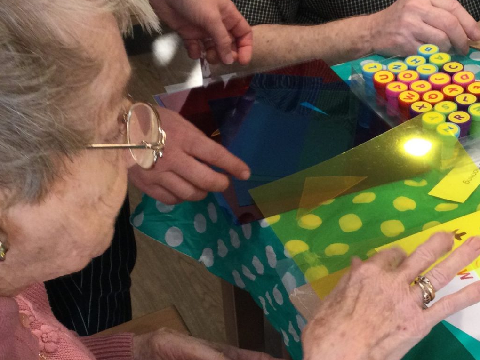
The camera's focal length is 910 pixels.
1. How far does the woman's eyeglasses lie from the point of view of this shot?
664 mm
